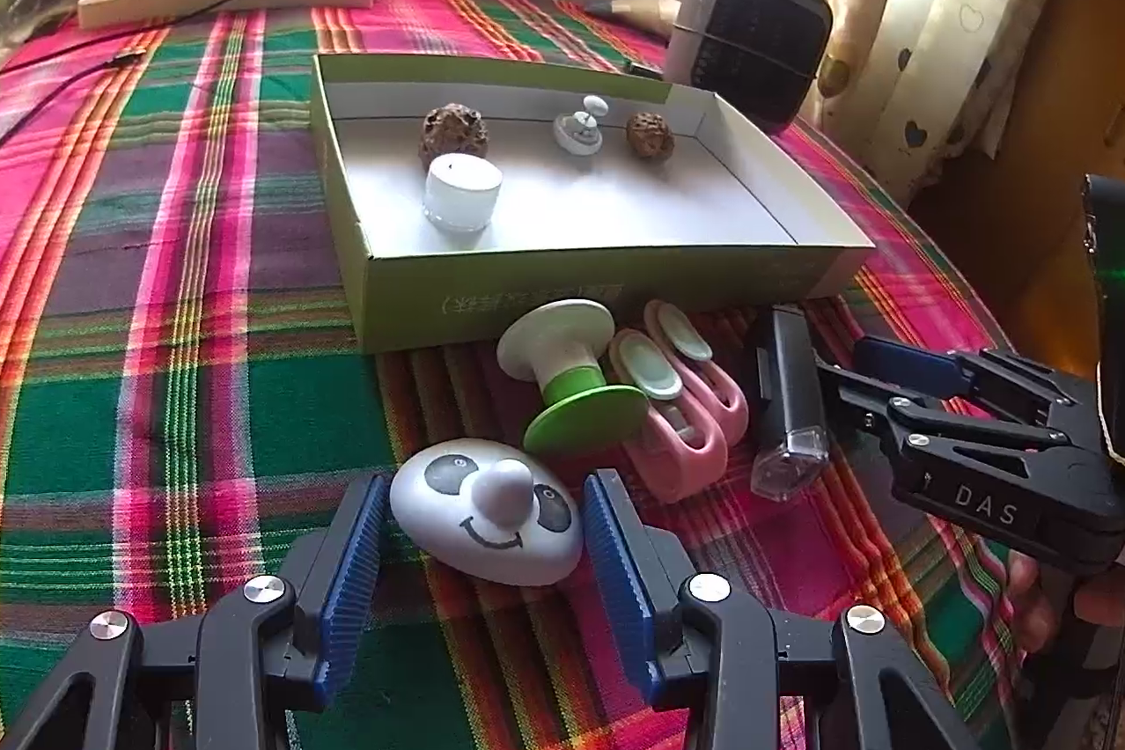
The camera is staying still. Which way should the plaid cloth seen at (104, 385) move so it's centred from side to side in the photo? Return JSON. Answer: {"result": "right"}
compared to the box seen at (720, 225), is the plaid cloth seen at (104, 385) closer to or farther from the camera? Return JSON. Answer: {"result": "closer"}
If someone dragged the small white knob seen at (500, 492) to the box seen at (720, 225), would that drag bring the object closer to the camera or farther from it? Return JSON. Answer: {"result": "farther"}
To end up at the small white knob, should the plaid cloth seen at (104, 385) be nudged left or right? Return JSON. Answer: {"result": "right"}
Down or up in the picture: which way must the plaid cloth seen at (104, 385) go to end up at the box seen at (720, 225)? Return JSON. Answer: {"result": "up"}
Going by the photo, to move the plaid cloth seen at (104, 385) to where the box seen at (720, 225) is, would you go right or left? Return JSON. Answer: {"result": "right"}
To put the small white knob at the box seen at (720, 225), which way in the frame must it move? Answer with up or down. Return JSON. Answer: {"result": "up"}
